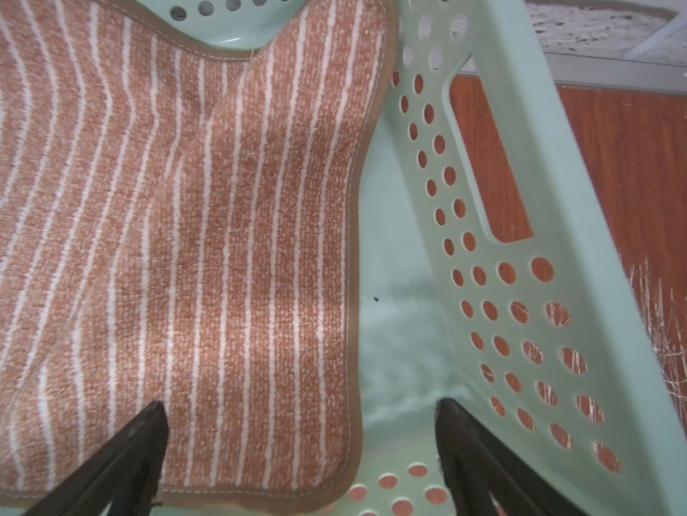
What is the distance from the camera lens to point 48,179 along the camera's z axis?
129 mm

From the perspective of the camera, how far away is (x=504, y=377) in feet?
0.45

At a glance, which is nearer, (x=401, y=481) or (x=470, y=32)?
(x=470, y=32)

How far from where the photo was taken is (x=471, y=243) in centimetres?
13.7

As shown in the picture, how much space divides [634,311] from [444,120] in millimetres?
89

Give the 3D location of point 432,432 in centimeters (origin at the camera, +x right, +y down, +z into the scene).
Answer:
(4.5, 8.6, 16.0)

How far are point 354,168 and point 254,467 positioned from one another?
144 millimetres

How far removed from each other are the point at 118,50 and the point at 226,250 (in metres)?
0.10

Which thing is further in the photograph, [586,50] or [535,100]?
[586,50]

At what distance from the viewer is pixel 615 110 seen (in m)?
0.21

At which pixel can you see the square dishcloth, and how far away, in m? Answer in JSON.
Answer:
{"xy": [156, 250], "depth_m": 0.120}

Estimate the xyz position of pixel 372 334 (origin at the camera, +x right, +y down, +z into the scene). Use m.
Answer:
(0.014, 0.038, 0.159)

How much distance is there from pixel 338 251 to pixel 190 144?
0.08 m

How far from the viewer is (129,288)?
0.12 meters

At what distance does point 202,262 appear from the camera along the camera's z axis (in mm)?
130

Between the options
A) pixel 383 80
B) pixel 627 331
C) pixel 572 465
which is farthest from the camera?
pixel 383 80

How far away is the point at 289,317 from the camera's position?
5.62 inches

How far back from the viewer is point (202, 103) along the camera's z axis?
0.14 metres
